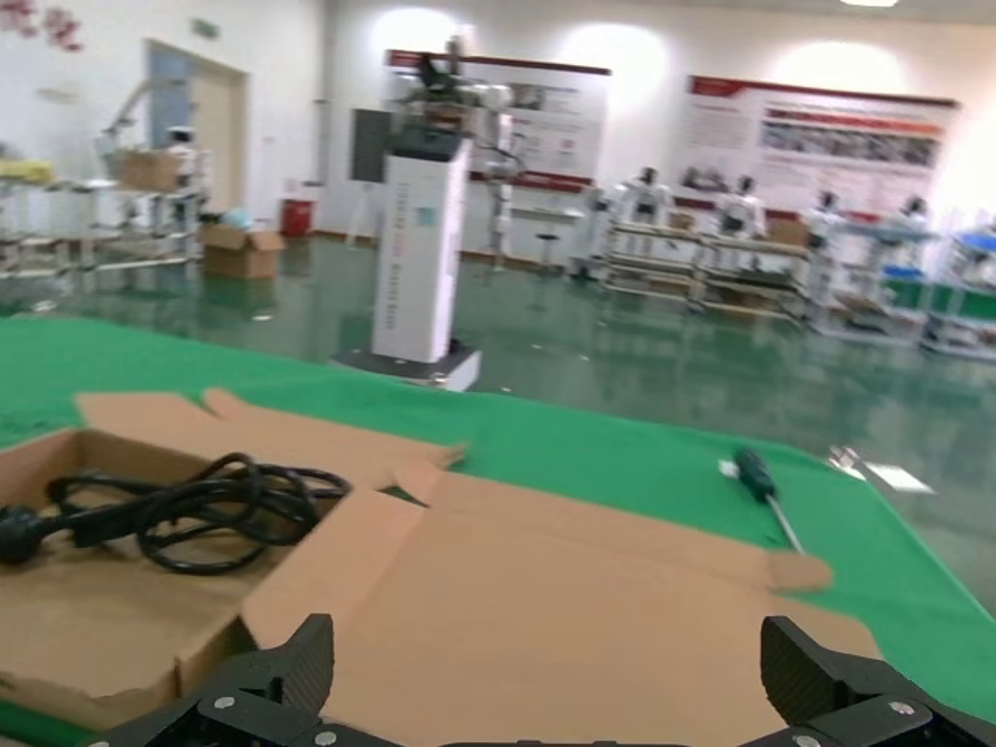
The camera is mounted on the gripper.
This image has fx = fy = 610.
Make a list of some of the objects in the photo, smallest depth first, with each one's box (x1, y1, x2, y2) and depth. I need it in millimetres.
1. open cardboard box: [0, 392, 876, 747], 335 mm
2. brown cardboard box: [0, 431, 272, 728], 341 mm
3. black power cable: [0, 453, 352, 576], 395 mm
4. screwdriver: [735, 448, 806, 554], 632 mm
5. white robot pedestal: [335, 126, 481, 391], 2431 mm
6. brown cardboard box: [115, 151, 181, 195], 4580 mm
7. brown cardboard box: [201, 226, 285, 279], 5123 mm
8. brown cardboard box: [769, 218, 809, 247], 5914 mm
9. wall poster board: [674, 76, 959, 215], 5995 mm
10. wall poster board: [386, 50, 612, 193], 6441 mm
11. brown cardboard box: [669, 212, 697, 230], 6464 mm
12. red bin: [282, 199, 314, 238], 7174 mm

